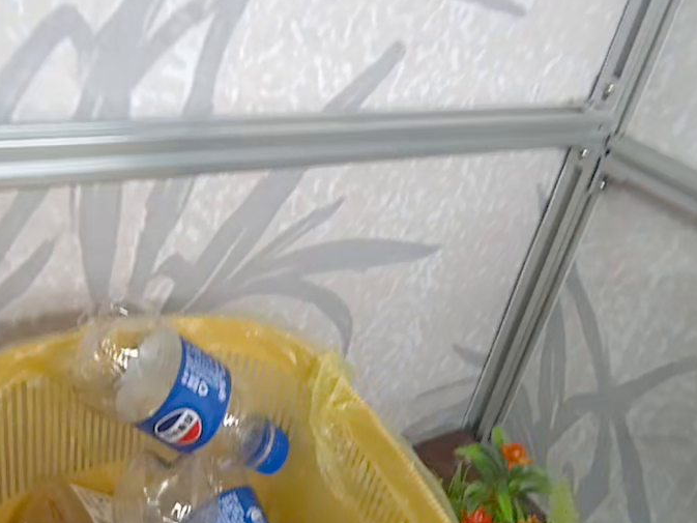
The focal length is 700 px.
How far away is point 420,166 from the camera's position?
26.24 inches

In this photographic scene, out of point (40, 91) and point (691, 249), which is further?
point (691, 249)

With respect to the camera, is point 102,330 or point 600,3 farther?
point 600,3

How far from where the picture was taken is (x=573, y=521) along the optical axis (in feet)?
1.764

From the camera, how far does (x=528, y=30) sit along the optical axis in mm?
654

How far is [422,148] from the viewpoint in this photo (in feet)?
2.062

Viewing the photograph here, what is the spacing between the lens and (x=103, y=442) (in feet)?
1.420

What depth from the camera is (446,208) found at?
2.362ft

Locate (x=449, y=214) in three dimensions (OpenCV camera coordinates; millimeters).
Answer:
(97, -45, 728)

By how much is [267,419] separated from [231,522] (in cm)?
6.6

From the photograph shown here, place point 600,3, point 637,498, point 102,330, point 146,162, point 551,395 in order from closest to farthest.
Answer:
point 102,330 < point 146,162 < point 600,3 < point 637,498 < point 551,395

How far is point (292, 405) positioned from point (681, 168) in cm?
46.3

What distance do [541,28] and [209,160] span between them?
34.8cm

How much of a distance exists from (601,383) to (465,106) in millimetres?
348

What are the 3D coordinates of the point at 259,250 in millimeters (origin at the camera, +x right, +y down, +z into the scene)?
(-80, -10, 601)

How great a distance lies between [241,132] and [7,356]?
0.722 ft

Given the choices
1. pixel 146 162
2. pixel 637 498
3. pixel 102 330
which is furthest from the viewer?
pixel 637 498

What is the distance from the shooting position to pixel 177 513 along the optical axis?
0.401m

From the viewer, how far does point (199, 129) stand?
479 mm

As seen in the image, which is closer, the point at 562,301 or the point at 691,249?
the point at 691,249

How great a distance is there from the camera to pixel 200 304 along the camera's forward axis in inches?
23.26

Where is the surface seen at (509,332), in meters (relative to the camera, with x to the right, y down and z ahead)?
(0.184, 0.078, 0.880)

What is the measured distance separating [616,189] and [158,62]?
51.2cm
